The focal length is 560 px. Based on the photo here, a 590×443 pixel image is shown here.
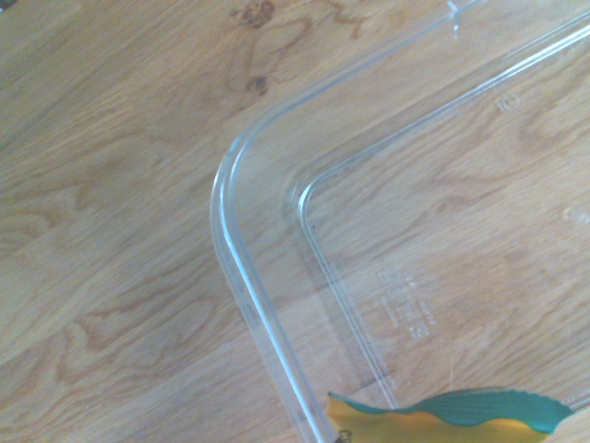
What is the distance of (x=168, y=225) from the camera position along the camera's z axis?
11.71 inches

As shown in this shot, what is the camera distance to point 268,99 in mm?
291

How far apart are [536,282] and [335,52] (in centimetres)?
14.9

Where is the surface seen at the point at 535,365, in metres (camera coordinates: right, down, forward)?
(0.109, 0.068, 0.258)

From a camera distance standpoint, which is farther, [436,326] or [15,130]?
[15,130]

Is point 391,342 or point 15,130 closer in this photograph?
point 391,342

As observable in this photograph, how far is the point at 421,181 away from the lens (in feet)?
0.90

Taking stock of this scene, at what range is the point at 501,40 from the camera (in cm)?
27.1

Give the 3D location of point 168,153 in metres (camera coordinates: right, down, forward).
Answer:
(-0.069, -0.034, 0.300)

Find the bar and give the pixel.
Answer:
(460,417)

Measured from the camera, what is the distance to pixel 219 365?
28.6cm

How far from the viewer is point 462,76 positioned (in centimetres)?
27.3

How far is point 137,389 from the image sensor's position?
0.29 metres

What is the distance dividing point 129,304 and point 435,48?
0.20m

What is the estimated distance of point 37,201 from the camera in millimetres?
313

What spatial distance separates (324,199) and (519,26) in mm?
125

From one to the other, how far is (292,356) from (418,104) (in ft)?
0.46
